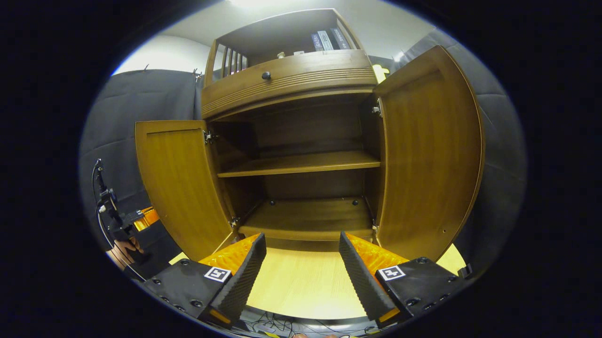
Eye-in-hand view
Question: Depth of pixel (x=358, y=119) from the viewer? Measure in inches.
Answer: Pixel (x=358, y=119) is at a depth of 20.7 inches.

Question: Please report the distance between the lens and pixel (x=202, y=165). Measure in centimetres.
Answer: Pixel (x=202, y=165) appears at a camera distance of 36.0 centimetres.

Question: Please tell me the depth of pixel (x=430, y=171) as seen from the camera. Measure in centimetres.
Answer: Relative to the camera, pixel (x=430, y=171) sits at a depth of 13.1 centimetres.

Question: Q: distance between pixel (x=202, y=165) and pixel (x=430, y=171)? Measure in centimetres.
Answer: The actual distance between pixel (x=202, y=165) and pixel (x=430, y=171) is close to 49.1 centimetres.

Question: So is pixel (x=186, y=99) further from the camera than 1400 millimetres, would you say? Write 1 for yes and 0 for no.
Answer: 0

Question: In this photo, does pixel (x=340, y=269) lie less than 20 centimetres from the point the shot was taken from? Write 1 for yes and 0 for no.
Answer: 0

